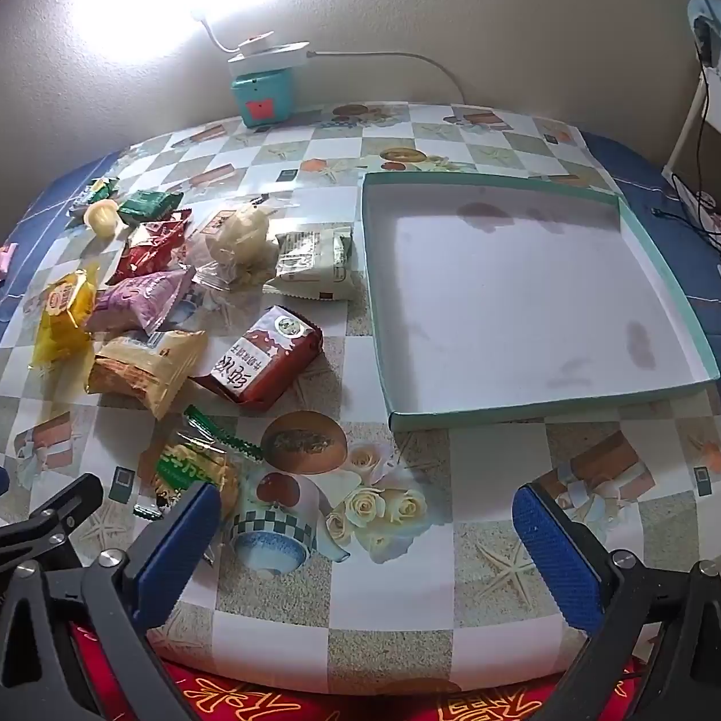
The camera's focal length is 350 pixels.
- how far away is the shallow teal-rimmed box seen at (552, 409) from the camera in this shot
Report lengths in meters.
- The depth is 0.192 m.
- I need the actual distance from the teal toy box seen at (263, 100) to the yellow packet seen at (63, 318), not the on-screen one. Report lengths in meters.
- approx 0.398 m
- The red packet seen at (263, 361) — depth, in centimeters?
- The depth is 20.5 cm.
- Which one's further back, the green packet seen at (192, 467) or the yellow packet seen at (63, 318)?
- The yellow packet is deeper.
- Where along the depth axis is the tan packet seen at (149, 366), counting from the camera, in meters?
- 0.189 m from the camera.
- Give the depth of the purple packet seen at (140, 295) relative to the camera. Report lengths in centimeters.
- It's about 20.7 cm away.
